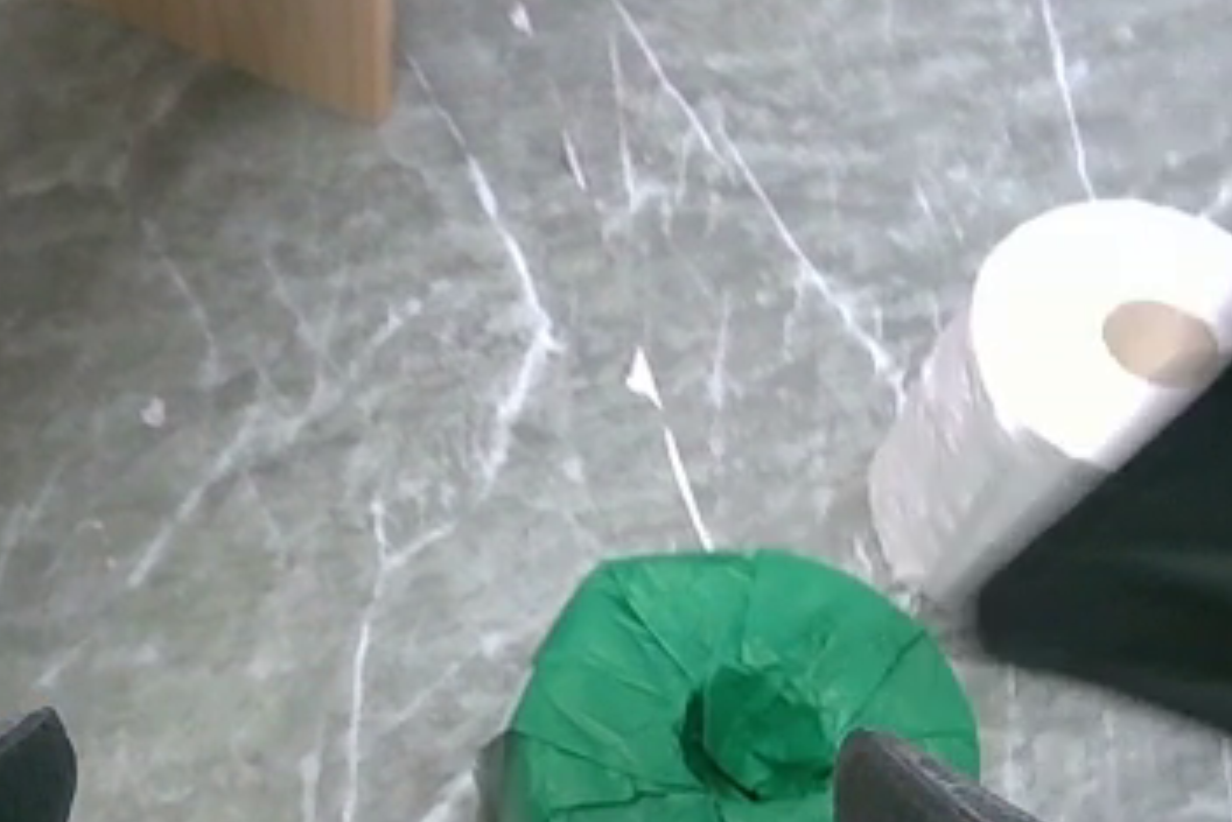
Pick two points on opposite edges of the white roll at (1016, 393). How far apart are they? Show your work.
Real size ≈ 13.7 cm
Opposite edges: (876, 523), (1203, 222)
Size in pixels = √((1203 − 876)² + (523 − 222)²) = 444 px
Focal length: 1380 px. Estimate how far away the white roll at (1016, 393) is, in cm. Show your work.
Depth = focal length × real size ÷ size in pixels = 1380 × 13.7 ÷ 444 = 42.6 cm
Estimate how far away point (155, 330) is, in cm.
50.3
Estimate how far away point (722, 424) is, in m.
0.502
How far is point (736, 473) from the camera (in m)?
0.492
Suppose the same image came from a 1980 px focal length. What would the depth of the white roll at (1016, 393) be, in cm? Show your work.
Depth = focal length × real size ÷ size in pixels = 1980 × 13.7 ÷ 444 = 61.1 cm
